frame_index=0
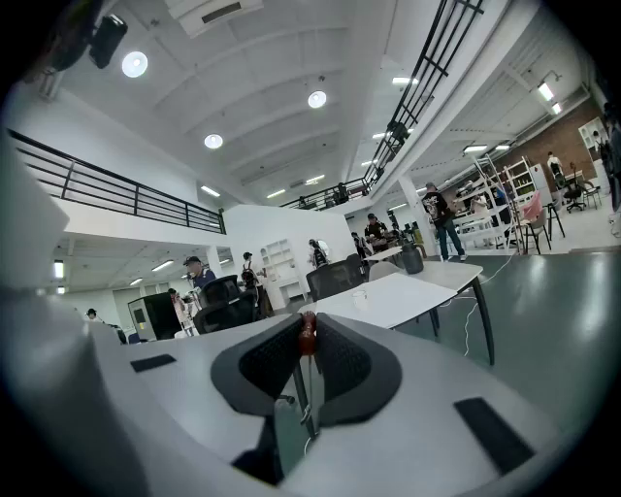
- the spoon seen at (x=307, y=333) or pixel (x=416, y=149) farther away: pixel (x=416, y=149)
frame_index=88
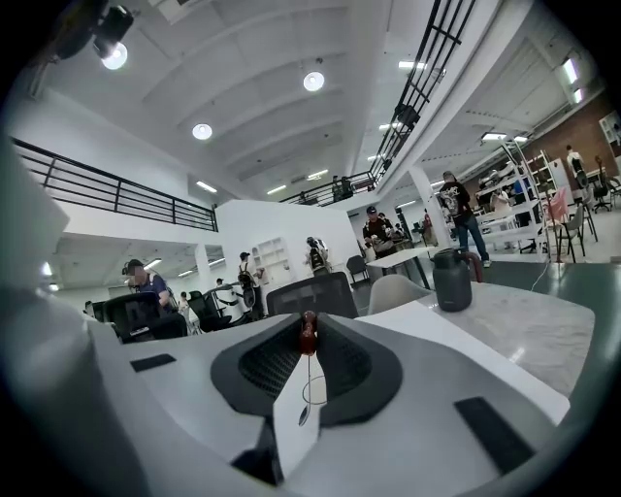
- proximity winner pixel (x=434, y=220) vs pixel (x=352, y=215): pixel (x=434, y=220)
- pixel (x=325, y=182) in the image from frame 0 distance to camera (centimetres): 662
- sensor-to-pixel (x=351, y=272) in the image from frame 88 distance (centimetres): 325
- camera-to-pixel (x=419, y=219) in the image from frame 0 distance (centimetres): 318
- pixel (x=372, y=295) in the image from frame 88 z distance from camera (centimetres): 86
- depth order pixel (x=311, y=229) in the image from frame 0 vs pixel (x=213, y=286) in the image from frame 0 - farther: pixel (x=311, y=229) in the image from frame 0
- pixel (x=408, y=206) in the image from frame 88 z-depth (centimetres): 455
